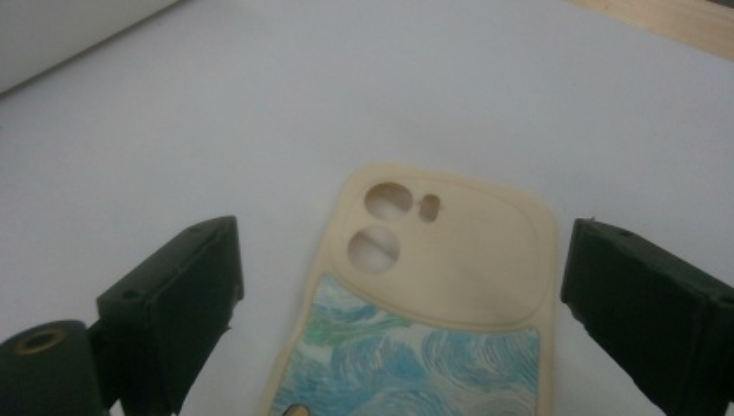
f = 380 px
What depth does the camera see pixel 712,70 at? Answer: ~19.1 cm
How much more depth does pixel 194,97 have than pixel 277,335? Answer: ~6.1 cm
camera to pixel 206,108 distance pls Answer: ~18.7 cm
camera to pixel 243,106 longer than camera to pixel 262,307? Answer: Yes
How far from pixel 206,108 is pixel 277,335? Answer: ~12.0 cm
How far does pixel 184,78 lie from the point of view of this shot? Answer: ~19.9 cm
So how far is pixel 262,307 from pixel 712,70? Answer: ~24.5 cm
